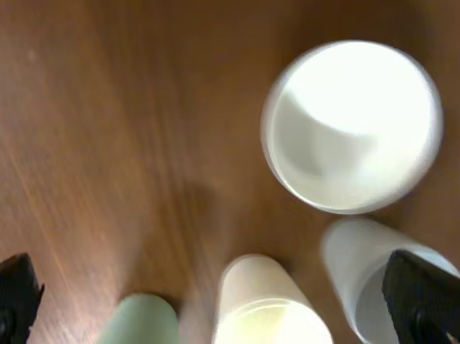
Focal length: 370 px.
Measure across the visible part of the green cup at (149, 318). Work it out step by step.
True span ≈ 5.4 cm
Edge pixels: (111, 318), (176, 318)
Span in pixels = 176 - 111 = 65 px
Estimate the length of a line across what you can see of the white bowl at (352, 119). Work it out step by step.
True span ≈ 12.2 cm
Edge pixels: (351, 40), (351, 213)
Span in pixels = 213 - 40 = 173 px
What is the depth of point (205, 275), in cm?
32.0
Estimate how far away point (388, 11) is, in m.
0.29
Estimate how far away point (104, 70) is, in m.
0.29
